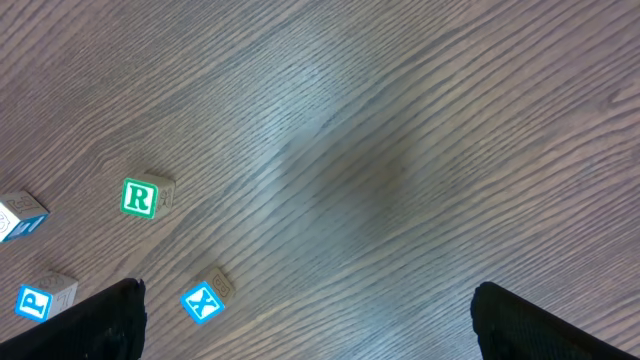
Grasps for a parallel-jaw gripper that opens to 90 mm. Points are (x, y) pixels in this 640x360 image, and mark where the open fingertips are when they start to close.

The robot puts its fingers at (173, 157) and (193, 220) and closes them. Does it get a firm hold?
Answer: No

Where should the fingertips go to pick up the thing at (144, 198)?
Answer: [[145, 162], [161, 225]]

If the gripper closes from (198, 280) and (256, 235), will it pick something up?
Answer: No

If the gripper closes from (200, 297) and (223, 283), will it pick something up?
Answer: No

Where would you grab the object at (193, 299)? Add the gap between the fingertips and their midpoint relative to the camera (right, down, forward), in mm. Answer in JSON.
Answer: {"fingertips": [[179, 306], [235, 262]], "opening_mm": 72, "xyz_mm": [-102, 98, 300]}

